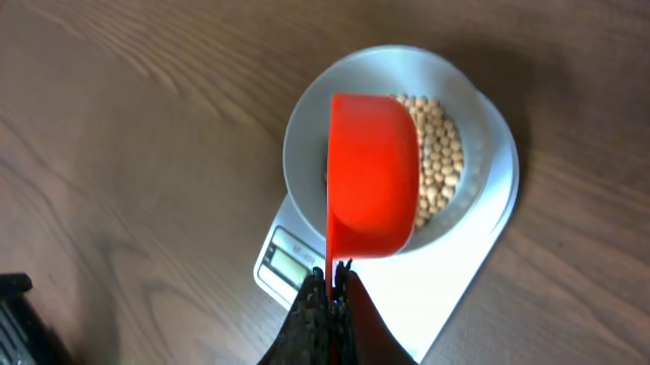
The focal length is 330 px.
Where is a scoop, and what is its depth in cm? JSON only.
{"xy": [373, 155], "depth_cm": 9.1}
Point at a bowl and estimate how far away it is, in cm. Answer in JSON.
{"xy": [384, 70], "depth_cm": 19.9}
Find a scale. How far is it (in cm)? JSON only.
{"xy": [416, 282], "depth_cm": 22.9}
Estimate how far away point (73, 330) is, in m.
0.428
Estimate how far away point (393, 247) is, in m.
0.092
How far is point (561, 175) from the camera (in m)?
0.216
